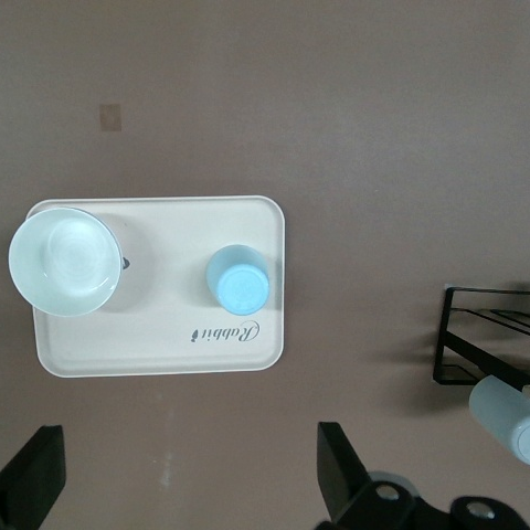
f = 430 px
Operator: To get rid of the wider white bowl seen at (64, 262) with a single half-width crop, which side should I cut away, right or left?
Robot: Left.
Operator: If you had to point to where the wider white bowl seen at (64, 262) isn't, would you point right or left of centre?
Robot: Right.
